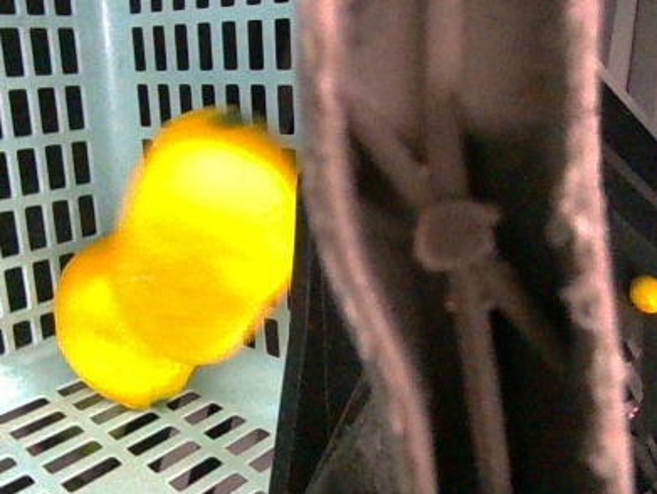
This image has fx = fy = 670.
The spot at pixel <7, 121> is how far from the camera in meters? A rough figure will do. Format: JSON

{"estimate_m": 0.30}

What is the depth value of the spot at pixel <192, 41> in meters? A rough figure will do. Format: JSON

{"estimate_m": 0.29}

Based on this photo, what's the distance between the spot at pixel <7, 121> and the spot at pixel <61, 422> in meters? A rough figure will do. Format: JSON

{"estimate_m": 0.13}

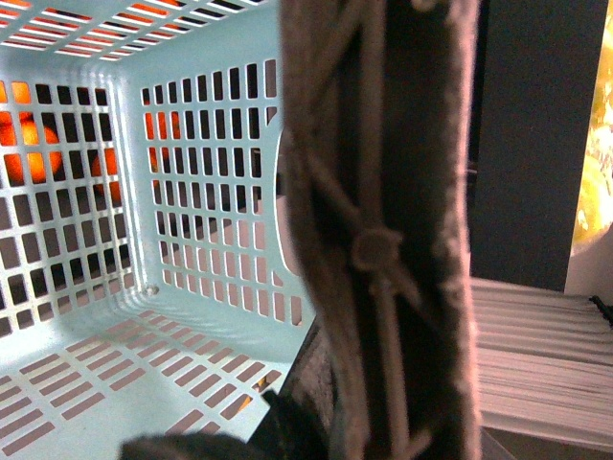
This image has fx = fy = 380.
The spot at pixel <156, 178> is how far from the camera in meters? A rough figure will do. Format: JSON

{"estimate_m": 0.32}

What is the depth value of the spot at pixel <237, 85> in meters? A rough figure will do. Format: JSON

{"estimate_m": 0.28}

Based on this photo, what's the distance between the spot at pixel <116, 133> and the spot at pixel <156, 178> in meters? A rough figure will do. Format: JSON

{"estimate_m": 0.05}

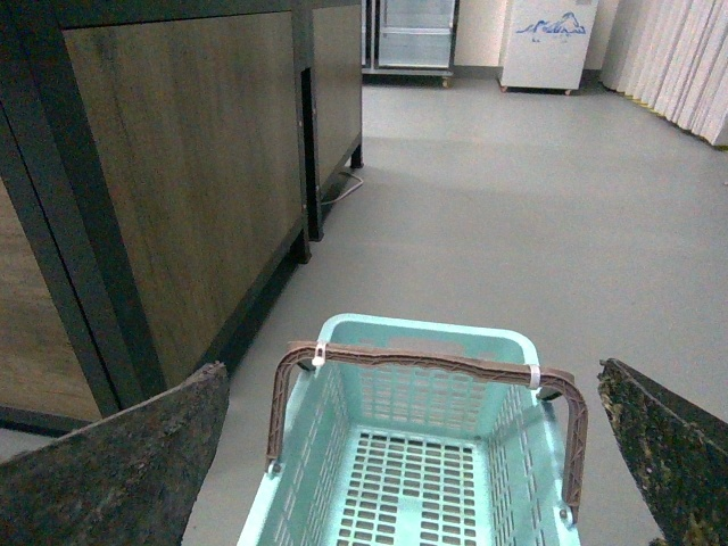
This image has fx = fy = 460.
The spot at pixel <109, 85> is how far from the camera in meters? A rough figure will do. Format: JSON

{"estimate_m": 0.44}

What is the depth value of the spot at pixel <76, 107> in meters? A rough figure will do. Format: JSON

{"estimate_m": 0.41}

Based on this photo, what's the distance between the spot at pixel <109, 85> and the spot at pixel <72, 472> in meters? A rough figure will do. Format: JSON

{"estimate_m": 0.49}

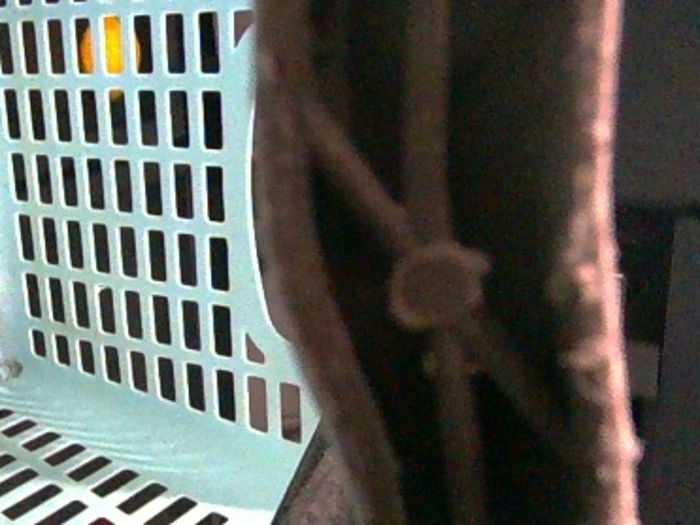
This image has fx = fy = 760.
The spot at pixel <183, 482> is how far from the camera in meters? A rough figure will do. Format: JSON

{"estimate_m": 0.30}

What is the depth value of the spot at pixel <85, 382> in meters? A rough figure will do. Format: JSON

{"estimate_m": 0.34}

Based on this photo, what's the distance between the spot at pixel <10, 8> and the spot at pixel <185, 235> in meters? A rough figure will do. Format: JSON

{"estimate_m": 0.12}

